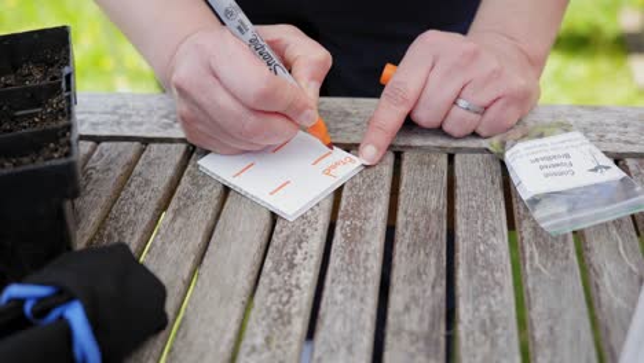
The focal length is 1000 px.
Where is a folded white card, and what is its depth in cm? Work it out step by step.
Pixel: (285, 173)
Endpoints: (201, 169), (361, 169)
Span in the image = 361 - 201 = 160 px
Actual span ≈ 9.3 cm
Distance = focal length · actual span / span in the image = 1000 · 9.3 / 160 = 58.1 cm
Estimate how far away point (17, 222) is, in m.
0.483
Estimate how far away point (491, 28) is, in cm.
65.0
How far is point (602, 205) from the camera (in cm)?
54.3
